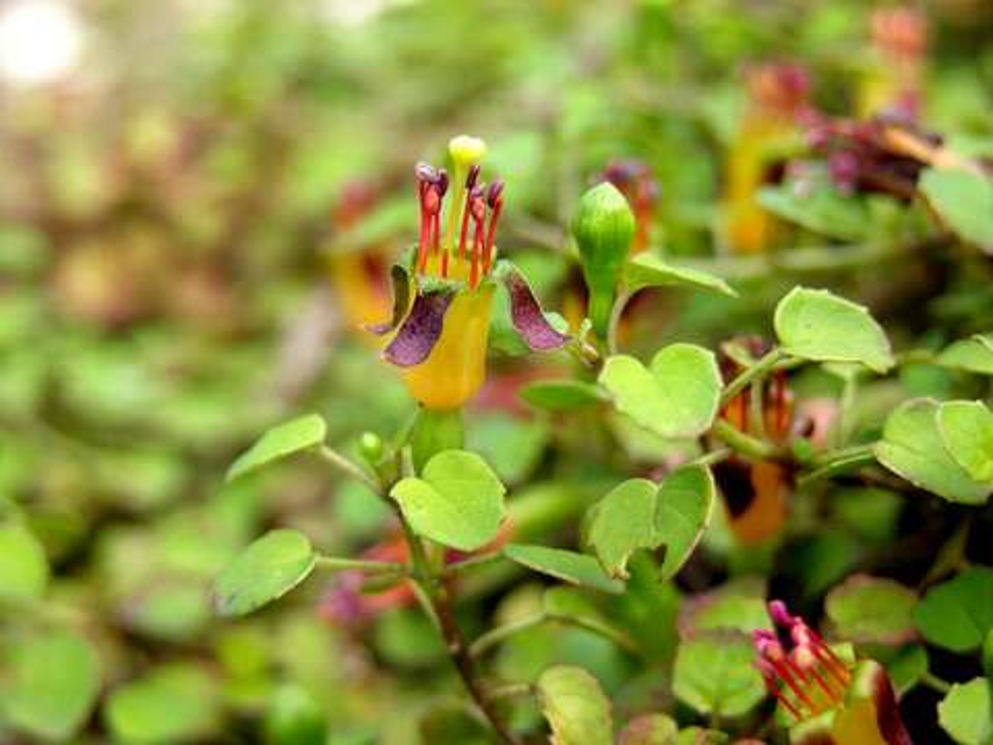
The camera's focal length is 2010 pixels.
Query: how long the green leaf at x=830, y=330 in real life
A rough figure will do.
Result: 10 millimetres
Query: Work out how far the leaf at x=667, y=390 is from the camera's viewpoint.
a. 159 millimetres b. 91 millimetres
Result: a
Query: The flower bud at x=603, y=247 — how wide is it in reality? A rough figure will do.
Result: 4 millimetres
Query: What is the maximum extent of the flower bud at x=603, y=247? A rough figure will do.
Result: 12 millimetres
